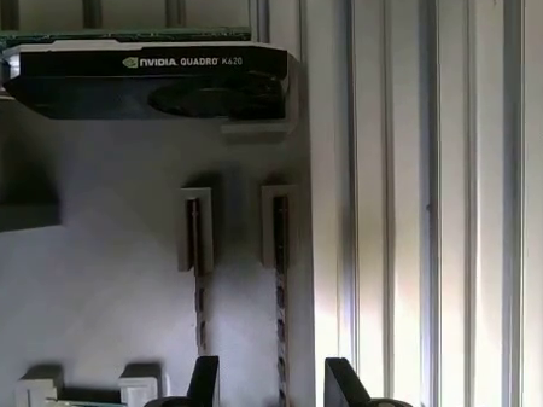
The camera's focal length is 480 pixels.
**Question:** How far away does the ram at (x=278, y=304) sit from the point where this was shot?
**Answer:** Its depth is about 22.1 centimeters.

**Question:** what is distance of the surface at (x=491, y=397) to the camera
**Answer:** The camera is 23.5 centimeters from the surface at (x=491, y=397).

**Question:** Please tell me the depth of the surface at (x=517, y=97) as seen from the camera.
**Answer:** Its depth is about 23.1 centimeters.

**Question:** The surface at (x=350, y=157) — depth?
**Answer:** I'd estimate 22.6 centimeters.

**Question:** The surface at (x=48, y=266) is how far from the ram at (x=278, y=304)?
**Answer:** About 10.8 centimeters.

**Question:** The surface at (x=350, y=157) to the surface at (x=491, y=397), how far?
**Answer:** About 13.6 centimeters.

